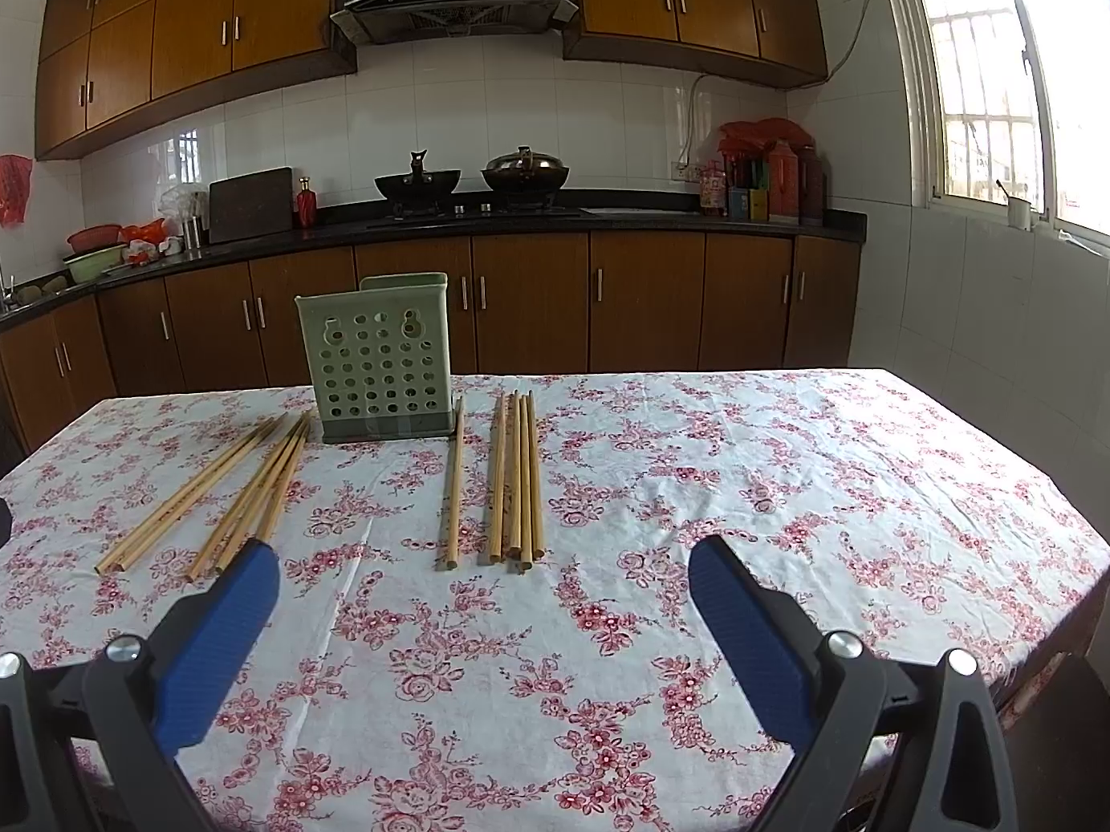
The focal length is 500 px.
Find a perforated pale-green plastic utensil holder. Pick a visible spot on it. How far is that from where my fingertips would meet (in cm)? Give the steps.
Where the fingertips would meet: pixel (490, 543), depth ~ 12.9 cm
Perforated pale-green plastic utensil holder: pixel (378, 342), depth ~ 41.4 cm
Ahead = object depth - fingertip depth = 41.4 - 12.9 = 28.5 cm
Right of the fingertips ~ -9.3 cm
Down from the fingertips ~ -9.2 cm
Distance = sqrt(ahead**2 + right**2 + down**2) = sqrt(28.5**2 + (-9.3)**2 + (-9.2)**2) = 31.4 cm
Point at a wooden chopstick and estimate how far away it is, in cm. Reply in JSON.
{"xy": [458, 436], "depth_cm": 44.1}
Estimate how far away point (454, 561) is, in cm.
29.4
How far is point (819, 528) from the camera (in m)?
0.290
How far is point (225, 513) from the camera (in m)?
0.341
